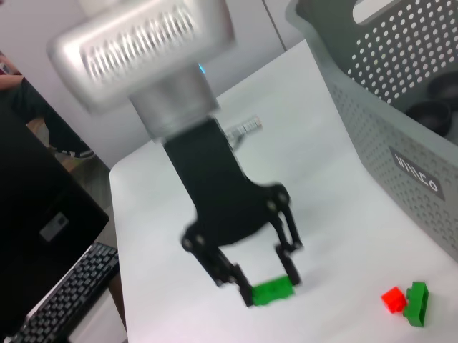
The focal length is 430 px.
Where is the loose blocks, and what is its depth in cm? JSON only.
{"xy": [404, 301], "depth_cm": 34.3}
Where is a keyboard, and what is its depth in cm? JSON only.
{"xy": [64, 300], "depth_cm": 85.0}
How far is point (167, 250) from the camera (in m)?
0.536
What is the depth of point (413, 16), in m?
0.440
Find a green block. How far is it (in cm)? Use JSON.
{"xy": [273, 291], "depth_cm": 37.6}
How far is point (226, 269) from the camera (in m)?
0.356
